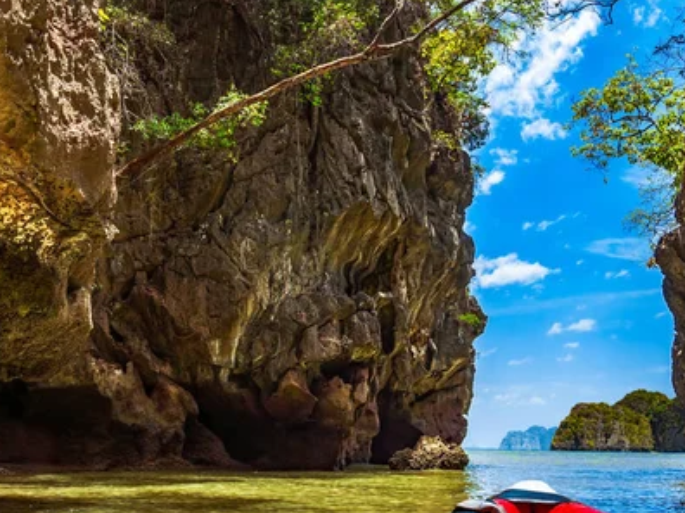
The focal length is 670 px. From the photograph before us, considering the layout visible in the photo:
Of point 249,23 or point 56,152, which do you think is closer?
point 56,152

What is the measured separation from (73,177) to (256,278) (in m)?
11.2

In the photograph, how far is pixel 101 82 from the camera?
7187 millimetres

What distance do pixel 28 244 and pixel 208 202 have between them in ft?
36.2

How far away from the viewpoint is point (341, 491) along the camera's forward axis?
12.6m

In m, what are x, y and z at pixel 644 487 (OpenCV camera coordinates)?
(8.11, 6.22, 17.82)

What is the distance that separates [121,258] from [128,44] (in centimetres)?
595

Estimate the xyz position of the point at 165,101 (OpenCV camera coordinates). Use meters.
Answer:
(-4.39, -3.87, 16.73)

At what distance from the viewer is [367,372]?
22.4 m

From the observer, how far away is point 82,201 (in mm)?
7089

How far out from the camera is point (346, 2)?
16.4 m

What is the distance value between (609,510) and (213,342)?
10746 millimetres

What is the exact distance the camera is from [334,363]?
70.9ft

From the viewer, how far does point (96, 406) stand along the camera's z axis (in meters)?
17.6

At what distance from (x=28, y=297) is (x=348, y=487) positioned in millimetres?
8183

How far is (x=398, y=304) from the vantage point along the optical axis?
2312 cm

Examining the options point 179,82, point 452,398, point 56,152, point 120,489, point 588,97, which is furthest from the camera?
point 452,398

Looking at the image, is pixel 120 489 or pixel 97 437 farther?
pixel 97 437

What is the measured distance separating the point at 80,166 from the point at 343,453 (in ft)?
56.8

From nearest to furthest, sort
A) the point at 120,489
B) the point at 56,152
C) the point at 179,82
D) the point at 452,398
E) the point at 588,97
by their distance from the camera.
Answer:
the point at 56,152 → the point at 120,489 → the point at 588,97 → the point at 179,82 → the point at 452,398

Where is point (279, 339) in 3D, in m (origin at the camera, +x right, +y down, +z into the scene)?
(-1.83, 2.41, 19.64)

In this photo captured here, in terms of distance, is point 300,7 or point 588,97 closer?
point 588,97

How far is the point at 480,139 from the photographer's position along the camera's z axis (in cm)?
2848
